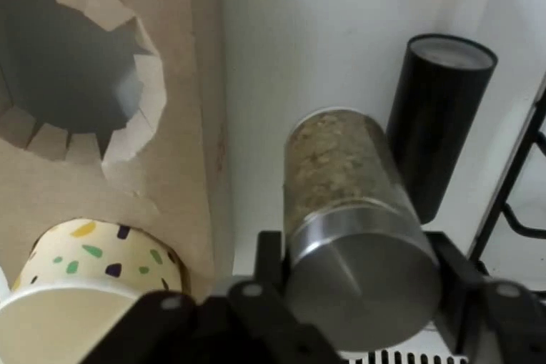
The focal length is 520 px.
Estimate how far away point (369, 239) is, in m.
0.139
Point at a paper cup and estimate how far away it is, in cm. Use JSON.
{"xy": [98, 258], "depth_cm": 22.1}
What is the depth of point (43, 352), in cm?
23.3
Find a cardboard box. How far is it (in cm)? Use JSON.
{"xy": [6, 195], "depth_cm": 23.6}
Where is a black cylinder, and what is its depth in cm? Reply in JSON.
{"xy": [442, 123], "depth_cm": 25.0}
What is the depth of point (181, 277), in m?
0.260
